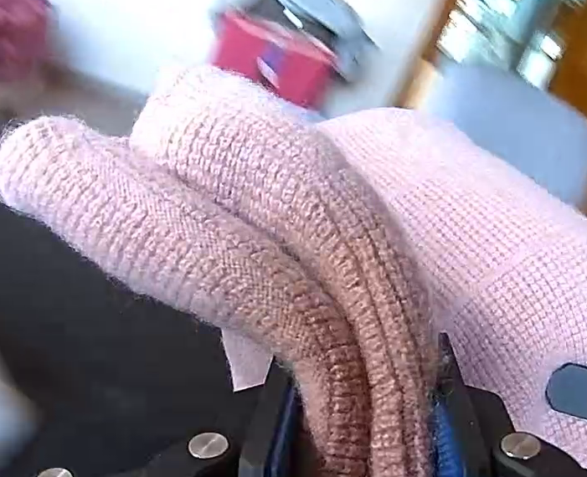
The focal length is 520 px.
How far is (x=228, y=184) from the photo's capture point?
0.10 meters

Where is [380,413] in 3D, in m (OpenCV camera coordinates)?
(0.016, 0.034, 0.095)

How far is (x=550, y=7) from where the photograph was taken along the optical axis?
257.7cm

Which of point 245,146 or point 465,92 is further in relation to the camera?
point 465,92

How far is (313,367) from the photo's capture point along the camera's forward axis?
9.6 centimetres

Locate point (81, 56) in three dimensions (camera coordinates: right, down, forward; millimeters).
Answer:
(-1109, -902, 2367)

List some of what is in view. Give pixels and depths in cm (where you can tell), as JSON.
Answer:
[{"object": "pink knitted sweater", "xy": [458, 227]}, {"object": "grey-seated chair", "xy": [508, 118], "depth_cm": 102.3}]

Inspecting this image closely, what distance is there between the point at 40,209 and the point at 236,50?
207.8 cm

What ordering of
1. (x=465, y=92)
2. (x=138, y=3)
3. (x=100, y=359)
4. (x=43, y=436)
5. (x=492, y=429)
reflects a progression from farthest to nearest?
(x=138, y=3), (x=465, y=92), (x=100, y=359), (x=43, y=436), (x=492, y=429)

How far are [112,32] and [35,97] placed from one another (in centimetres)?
55.1

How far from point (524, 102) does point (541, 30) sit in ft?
6.95

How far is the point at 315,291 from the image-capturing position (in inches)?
3.89

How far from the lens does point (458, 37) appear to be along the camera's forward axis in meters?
2.50

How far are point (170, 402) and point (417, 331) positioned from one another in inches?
10.99

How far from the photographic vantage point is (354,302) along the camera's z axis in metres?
0.10

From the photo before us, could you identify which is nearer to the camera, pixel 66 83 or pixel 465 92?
pixel 465 92

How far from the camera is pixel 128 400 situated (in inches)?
12.82

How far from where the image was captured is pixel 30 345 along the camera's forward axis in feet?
1.08
